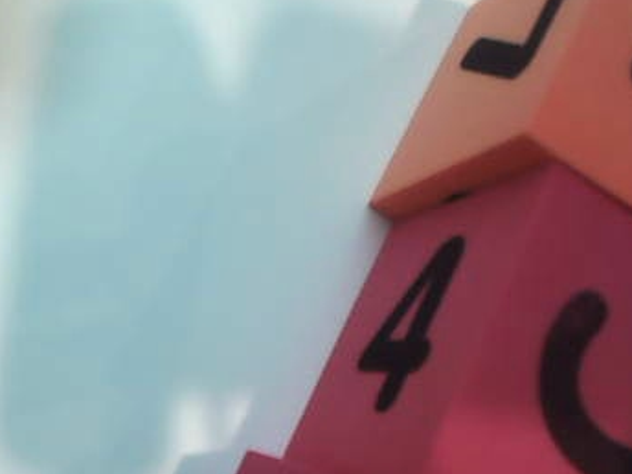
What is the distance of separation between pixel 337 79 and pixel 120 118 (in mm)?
43

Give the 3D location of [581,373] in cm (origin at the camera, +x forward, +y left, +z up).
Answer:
(11.3, -3.5, -1.8)

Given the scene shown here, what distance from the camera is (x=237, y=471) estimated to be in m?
0.143

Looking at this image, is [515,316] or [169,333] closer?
[515,316]

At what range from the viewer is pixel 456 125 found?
0.143 m

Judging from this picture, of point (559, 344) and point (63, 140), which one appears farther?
point (63, 140)

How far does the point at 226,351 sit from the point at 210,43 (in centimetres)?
5.7

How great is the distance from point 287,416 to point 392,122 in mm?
61

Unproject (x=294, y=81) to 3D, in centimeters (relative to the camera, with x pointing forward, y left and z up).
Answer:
(16.0, 0.4, 2.9)

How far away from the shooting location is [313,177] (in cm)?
15.8

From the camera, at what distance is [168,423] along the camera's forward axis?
14.0cm

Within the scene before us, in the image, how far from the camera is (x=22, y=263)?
13.5cm

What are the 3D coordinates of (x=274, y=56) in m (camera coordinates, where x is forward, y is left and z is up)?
(0.159, 0.008, 0.034)

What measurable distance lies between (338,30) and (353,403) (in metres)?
0.074

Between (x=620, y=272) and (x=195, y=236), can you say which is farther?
(x=195, y=236)

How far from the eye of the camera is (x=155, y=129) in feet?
0.485

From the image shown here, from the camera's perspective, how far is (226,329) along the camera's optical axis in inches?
5.77

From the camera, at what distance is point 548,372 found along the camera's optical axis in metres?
0.111

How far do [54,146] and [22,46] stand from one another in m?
0.018

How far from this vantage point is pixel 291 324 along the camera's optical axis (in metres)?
0.151
